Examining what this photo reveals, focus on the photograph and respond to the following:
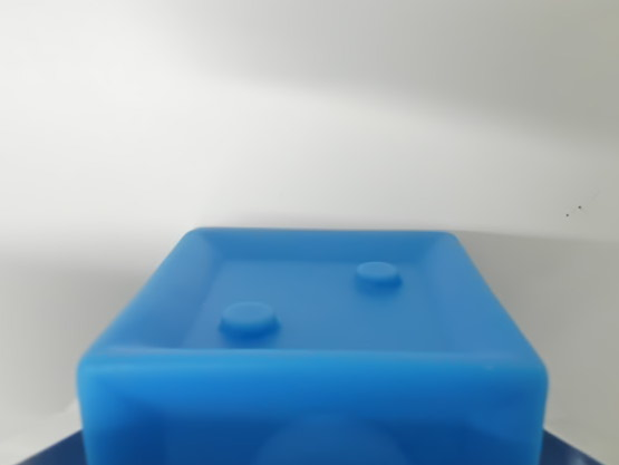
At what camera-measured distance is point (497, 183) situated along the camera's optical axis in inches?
4.27

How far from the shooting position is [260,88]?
105 mm

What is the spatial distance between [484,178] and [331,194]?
3.0 cm

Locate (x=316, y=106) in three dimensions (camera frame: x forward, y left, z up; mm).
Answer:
(106, -1, 24)

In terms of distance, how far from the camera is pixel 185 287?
89 mm

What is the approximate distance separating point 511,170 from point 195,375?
72 millimetres

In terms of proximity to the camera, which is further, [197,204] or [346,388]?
[197,204]

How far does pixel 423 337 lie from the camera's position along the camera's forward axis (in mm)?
76

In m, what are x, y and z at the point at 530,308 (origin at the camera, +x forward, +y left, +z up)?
(0.115, -0.046, -0.016)

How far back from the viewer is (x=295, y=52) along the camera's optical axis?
4.06 inches

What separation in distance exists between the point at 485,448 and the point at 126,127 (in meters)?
0.083

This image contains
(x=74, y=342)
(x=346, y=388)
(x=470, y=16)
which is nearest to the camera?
(x=346, y=388)

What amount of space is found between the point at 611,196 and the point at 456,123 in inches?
1.33

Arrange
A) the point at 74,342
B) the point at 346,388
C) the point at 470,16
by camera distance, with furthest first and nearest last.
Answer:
the point at 74,342 → the point at 470,16 → the point at 346,388

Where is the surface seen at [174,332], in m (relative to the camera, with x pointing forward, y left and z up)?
(0.077, 0.018, -0.013)

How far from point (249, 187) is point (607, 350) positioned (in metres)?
0.082

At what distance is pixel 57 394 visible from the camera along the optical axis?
0.125m

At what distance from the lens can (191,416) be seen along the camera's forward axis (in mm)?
70

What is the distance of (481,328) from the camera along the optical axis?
0.077m

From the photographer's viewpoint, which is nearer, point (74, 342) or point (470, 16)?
point (470, 16)

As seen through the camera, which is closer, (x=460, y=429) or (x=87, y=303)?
(x=460, y=429)

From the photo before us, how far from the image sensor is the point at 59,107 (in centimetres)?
10.8

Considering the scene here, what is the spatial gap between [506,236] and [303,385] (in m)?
0.061
